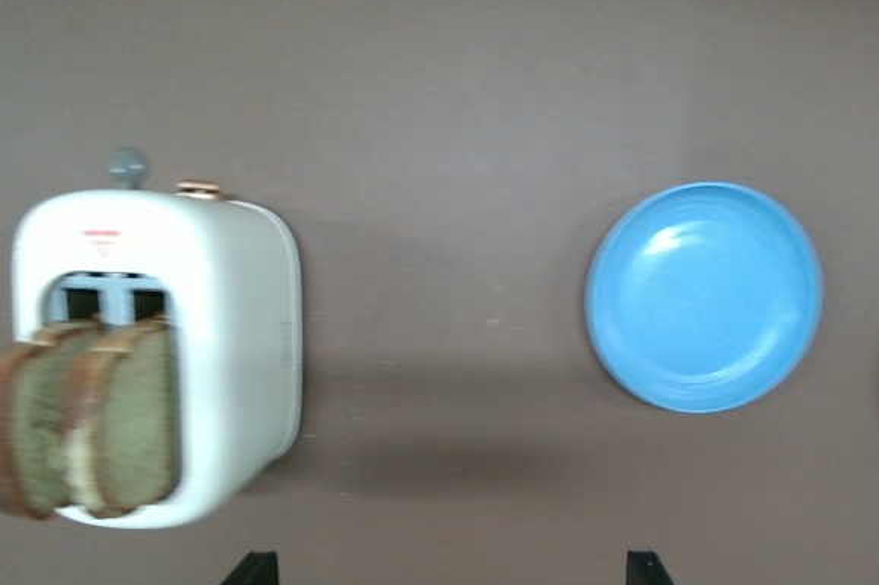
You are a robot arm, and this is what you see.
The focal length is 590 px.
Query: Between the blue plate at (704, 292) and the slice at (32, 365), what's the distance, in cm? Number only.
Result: 48.4
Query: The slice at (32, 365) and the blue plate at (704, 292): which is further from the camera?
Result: blue plate
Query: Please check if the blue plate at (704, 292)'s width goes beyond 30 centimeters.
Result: No.
